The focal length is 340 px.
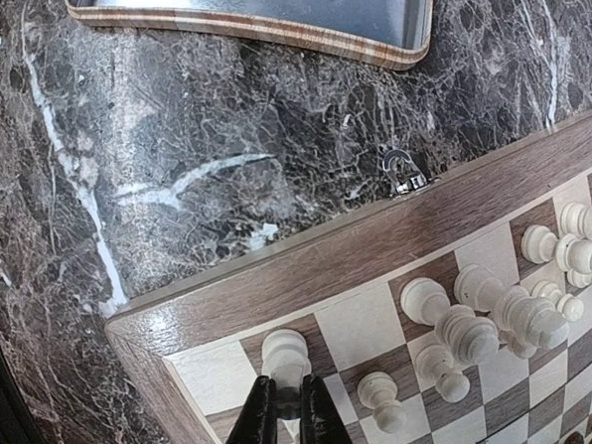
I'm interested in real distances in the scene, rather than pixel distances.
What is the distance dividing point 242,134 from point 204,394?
0.363ft

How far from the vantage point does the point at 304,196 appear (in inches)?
5.68

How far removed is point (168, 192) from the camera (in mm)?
139

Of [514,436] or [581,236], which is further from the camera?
[514,436]

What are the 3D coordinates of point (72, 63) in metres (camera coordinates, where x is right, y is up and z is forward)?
(-0.107, 0.076, 0.127)

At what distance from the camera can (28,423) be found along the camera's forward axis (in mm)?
149

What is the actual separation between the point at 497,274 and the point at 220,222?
12.3 cm

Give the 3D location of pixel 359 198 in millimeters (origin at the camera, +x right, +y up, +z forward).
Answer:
(27, 10, 146)

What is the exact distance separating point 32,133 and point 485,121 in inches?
8.85

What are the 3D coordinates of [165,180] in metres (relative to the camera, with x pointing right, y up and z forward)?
(-0.056, 0.018, 0.139)

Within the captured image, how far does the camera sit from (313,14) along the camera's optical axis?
133mm

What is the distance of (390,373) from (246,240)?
0.085 m

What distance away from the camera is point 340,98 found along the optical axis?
140 mm

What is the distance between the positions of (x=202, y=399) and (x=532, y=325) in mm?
127

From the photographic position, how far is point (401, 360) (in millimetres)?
131

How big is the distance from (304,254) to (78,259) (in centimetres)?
10.8

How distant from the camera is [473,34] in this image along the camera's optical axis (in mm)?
140

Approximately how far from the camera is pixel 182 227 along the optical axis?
142 millimetres

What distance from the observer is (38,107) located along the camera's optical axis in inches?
5.03

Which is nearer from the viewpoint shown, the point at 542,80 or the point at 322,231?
the point at 322,231
